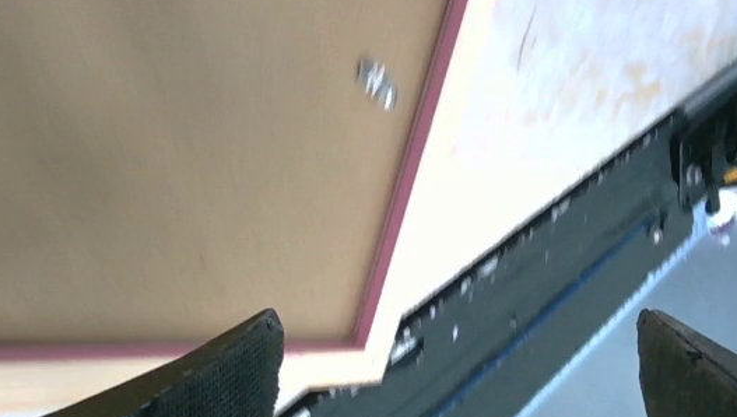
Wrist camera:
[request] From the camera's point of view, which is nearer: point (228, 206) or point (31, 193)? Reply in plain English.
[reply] Looks like point (31, 193).
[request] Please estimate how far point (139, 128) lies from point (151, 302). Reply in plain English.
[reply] It comes to 5.9 cm.
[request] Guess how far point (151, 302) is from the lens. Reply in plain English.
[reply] Roughly 21.6 cm.
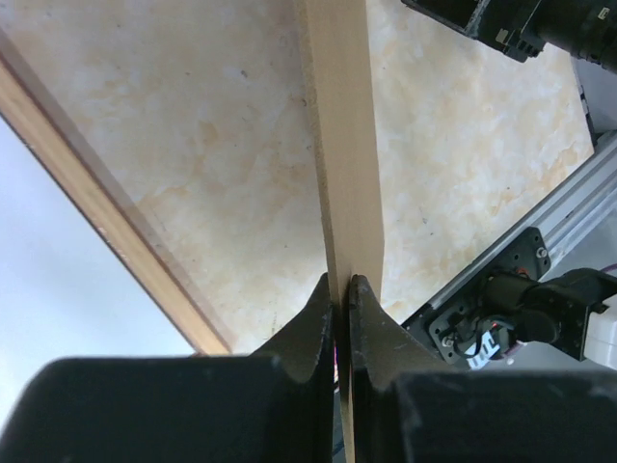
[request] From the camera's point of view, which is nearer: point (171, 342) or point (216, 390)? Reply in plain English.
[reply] Looks like point (216, 390).
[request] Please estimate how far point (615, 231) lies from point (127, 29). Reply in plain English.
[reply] It comes to 66.5 cm.
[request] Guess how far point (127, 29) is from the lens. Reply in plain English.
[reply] Roughly 31.5 cm.
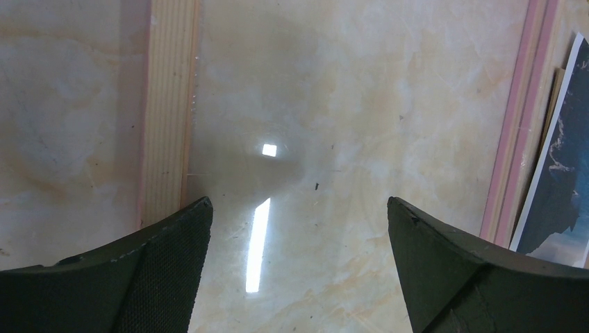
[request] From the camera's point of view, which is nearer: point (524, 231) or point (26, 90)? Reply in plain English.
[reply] Looks like point (26, 90).
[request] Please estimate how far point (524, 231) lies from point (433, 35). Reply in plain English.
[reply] It comes to 28.2 cm.
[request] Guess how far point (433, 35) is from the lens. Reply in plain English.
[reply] Roughly 21.8 cm.
